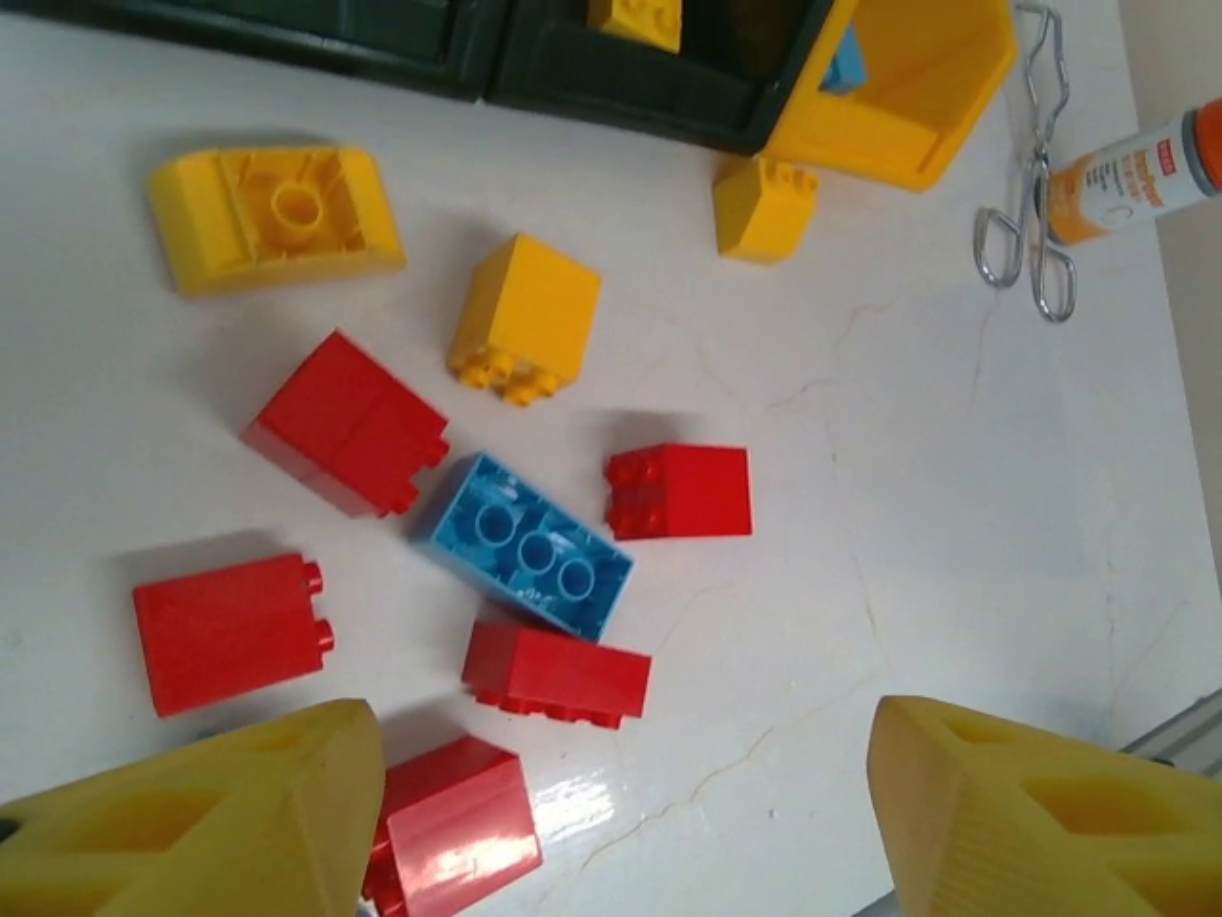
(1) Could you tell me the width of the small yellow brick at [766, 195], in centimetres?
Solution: 4.1cm, roughly.
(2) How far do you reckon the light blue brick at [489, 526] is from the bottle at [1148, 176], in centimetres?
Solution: Around 45.1cm.
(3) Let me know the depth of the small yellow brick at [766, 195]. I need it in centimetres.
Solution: It's 30.0cm away.
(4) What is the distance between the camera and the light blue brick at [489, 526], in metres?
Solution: About 0.228m.
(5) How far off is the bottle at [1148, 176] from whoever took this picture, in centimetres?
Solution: Estimated at 43.8cm.
